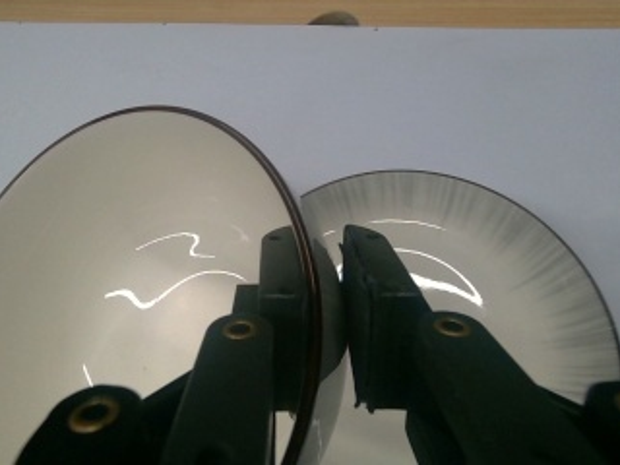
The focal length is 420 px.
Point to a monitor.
Not visible
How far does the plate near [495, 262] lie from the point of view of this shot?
21.5 centimeters
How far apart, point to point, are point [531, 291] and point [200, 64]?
29.7 centimeters
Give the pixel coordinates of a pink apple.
Pink apple not visible
